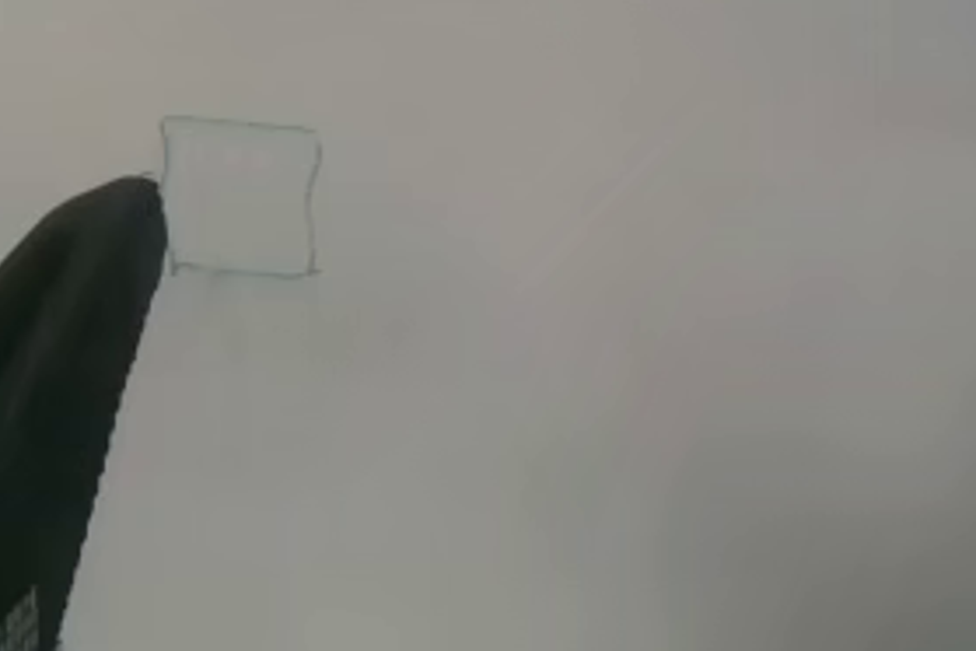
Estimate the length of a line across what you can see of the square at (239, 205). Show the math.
Physical size ≈ 4.7 cm
Opposite edges: (237, 270), (242, 123)
Apparent size = sqrt((242 - 237)^2 + (270 - 123)^2) = 147 px
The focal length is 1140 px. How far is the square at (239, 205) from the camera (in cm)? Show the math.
Depth = focal length * physical size / apparent size = 1140 * 4.7 / 147 = 36.4 cm
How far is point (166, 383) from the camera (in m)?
0.360
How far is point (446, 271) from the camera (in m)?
0.365
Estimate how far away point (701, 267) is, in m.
0.370
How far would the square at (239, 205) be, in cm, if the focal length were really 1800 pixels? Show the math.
Depth = focal length * physical size / apparent size = 1800 * 4.7 / 147 = 57.6 cm
